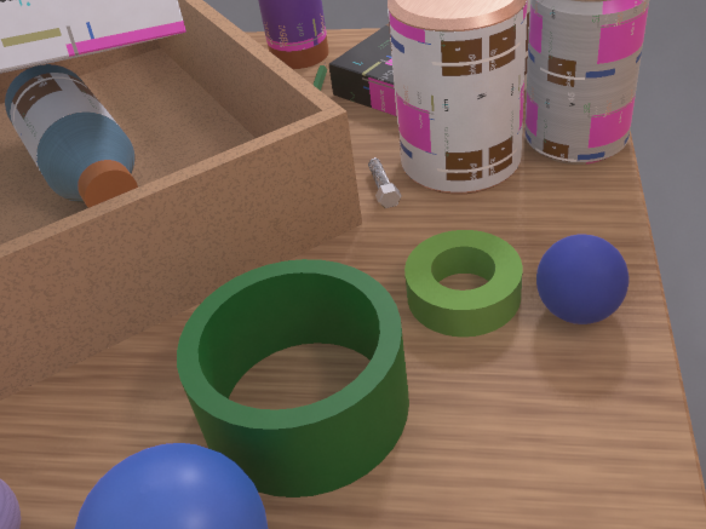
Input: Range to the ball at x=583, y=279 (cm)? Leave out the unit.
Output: 34.6
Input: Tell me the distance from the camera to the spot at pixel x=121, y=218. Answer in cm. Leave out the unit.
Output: 36.4
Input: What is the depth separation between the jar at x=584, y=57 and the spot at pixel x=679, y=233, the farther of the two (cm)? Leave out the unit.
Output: 89.2
